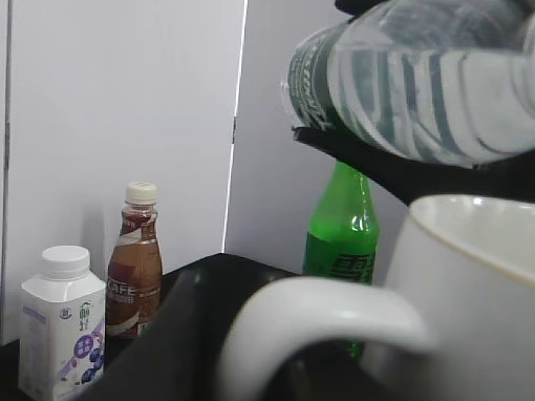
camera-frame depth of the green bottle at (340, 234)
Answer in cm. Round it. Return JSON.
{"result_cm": 44}
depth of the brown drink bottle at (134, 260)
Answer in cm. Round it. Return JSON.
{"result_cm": 53}
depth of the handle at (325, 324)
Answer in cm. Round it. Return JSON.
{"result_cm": 8}
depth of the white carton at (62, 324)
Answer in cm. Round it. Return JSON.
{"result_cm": 41}
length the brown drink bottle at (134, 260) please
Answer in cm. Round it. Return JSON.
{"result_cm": 16}
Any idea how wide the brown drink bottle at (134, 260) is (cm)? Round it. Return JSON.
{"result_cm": 5}
